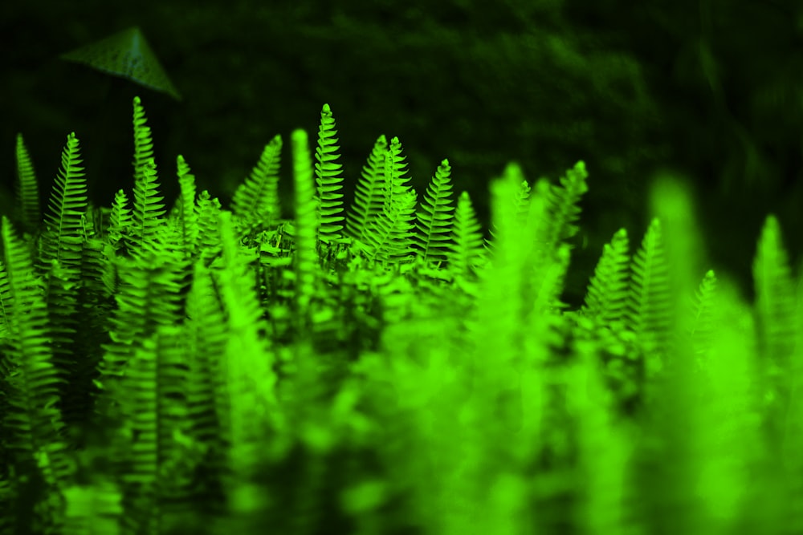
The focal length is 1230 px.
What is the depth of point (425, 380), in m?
1.277
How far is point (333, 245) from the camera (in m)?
1.923
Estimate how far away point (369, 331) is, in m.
1.660
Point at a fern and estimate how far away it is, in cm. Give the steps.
Pixel: (775, 317)
Edge pixels: (770, 216), (780, 439)
Size in the image = sqrt((780 - 770)^2 + (439 - 216)^2) = 223 px
Real size: about 28.0 cm
Depth = focal length * real size / size in the image = 1230 * 28.0 / 223 = 154.4 cm
